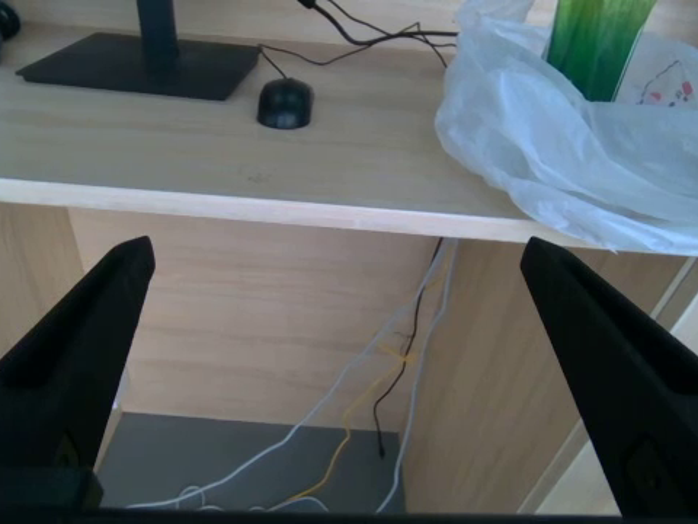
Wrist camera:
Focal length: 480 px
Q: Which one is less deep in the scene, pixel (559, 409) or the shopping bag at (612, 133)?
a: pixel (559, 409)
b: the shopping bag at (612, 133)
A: b
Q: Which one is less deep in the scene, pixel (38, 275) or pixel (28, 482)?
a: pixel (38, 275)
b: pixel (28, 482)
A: b
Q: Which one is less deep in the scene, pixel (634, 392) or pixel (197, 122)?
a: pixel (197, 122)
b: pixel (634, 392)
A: b
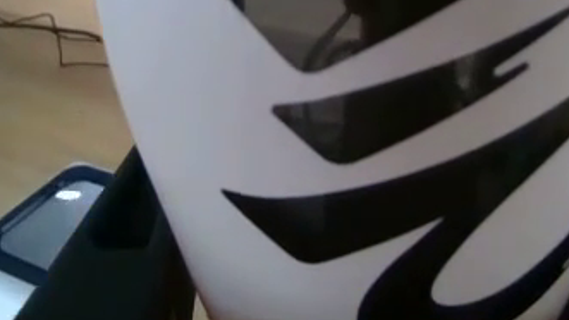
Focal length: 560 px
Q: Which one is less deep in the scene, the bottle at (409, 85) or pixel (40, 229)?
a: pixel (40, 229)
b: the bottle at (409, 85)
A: b
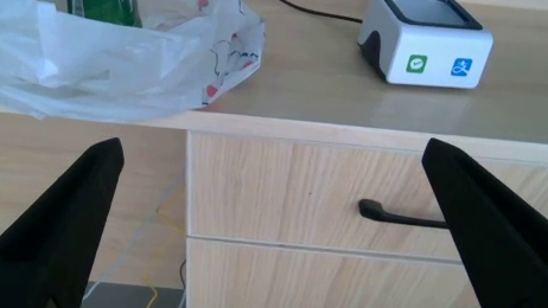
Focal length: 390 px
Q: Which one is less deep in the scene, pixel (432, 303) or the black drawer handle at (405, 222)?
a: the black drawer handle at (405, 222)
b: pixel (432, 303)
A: a
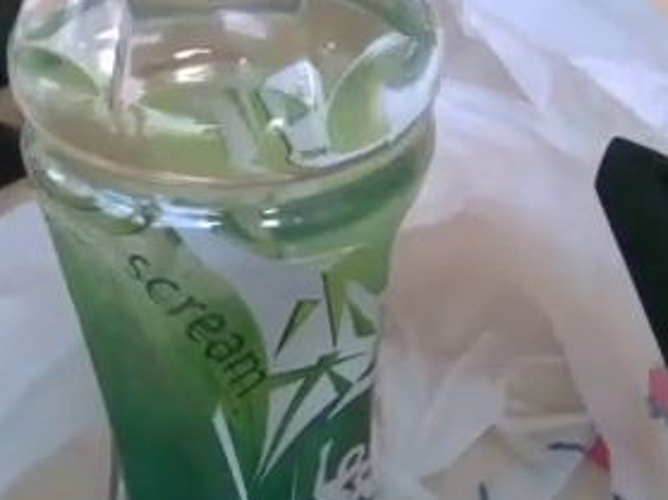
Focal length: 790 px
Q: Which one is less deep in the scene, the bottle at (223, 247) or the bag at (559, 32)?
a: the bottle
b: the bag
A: a
